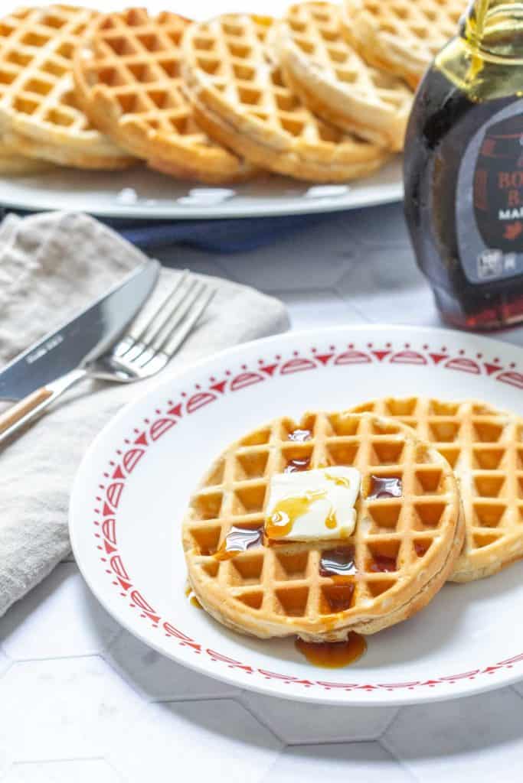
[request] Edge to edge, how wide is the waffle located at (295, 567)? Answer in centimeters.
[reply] Around 9.9cm
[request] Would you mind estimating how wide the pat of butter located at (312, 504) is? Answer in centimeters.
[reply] Around 3.5cm
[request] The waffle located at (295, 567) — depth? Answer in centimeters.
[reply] Around 58.5cm
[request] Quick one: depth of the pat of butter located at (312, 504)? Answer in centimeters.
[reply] Around 58.5cm
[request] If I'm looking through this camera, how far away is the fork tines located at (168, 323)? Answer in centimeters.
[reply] Around 74.7cm
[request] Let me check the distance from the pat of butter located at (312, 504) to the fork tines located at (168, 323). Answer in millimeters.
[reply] Around 187mm
